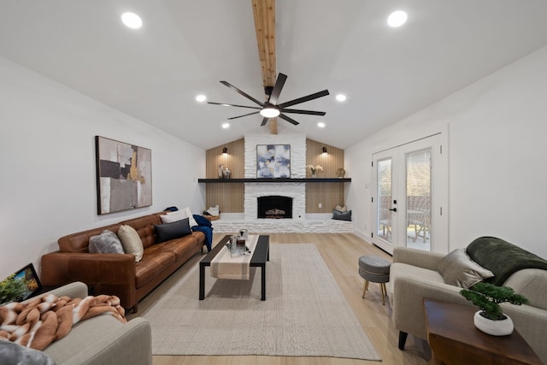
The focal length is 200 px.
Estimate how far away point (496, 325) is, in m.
1.118
